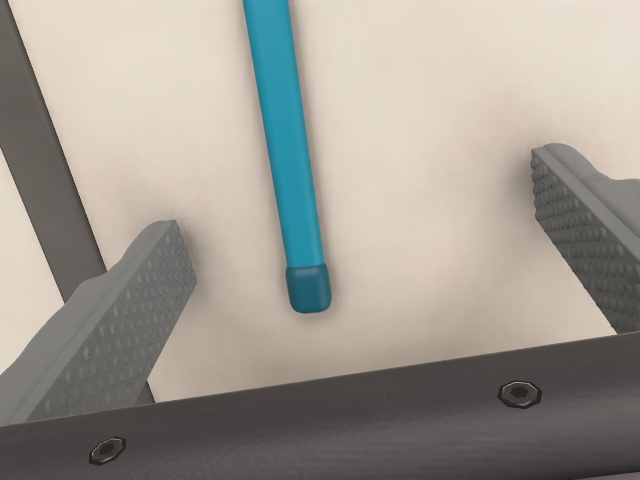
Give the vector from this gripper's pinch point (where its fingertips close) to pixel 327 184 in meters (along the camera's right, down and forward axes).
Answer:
(-0.008, -0.011, 0.004)

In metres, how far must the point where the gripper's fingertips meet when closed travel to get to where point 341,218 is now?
0.009

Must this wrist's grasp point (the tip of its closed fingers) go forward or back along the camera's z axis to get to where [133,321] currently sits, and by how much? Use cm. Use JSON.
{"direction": "back", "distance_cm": 3.8}

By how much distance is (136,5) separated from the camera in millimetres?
170

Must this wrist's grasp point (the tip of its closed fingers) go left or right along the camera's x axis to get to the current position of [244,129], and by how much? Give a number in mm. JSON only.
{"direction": "left", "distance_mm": 34}

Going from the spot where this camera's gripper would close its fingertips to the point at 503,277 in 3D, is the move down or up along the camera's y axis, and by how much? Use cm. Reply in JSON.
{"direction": "down", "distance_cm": 1.9}

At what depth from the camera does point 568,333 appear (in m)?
0.207

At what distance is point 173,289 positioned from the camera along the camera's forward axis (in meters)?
0.176

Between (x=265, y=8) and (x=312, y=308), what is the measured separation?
0.312 ft

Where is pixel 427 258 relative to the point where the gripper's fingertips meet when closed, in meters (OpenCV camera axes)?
(0.026, 0.013, 0.013)

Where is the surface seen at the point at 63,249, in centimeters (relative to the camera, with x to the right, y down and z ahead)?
(-8.9, 0.3, 20.3)

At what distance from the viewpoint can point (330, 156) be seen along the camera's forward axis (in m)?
0.186

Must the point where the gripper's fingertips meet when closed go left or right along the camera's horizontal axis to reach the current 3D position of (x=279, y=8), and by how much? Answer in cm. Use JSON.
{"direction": "left", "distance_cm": 2.1}

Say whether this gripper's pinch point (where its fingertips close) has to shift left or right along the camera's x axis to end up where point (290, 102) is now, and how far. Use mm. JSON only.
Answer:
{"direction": "left", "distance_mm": 19}

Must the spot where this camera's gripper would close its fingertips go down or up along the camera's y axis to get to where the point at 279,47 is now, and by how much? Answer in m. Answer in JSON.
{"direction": "up", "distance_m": 0.048}

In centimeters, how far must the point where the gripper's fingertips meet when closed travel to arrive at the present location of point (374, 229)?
1.3

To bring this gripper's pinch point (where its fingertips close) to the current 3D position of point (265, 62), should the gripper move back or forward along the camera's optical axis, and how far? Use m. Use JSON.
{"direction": "back", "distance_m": 0.018}

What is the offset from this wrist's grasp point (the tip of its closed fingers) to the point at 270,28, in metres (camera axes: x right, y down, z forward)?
(-0.024, -0.052, -0.022)
